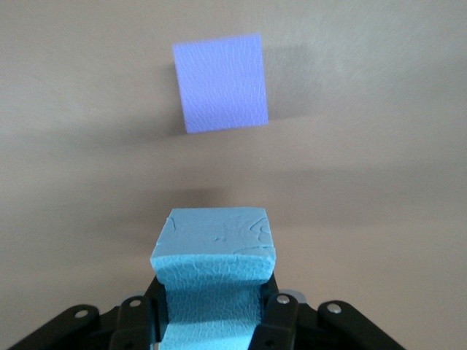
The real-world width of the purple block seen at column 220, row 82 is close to 5.6 centimeters.
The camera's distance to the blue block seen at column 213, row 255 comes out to 12.3 centimeters.
